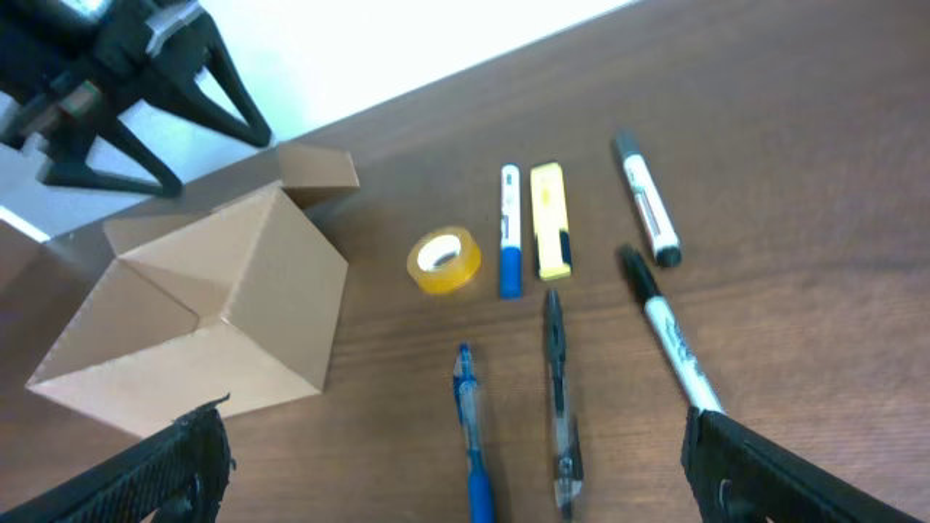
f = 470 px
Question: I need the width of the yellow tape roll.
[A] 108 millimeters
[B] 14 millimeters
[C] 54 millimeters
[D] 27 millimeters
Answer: C

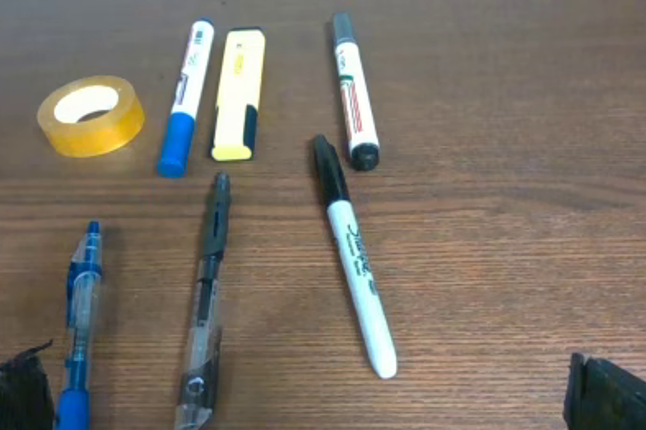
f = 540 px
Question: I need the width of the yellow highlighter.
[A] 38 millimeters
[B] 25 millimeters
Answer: B

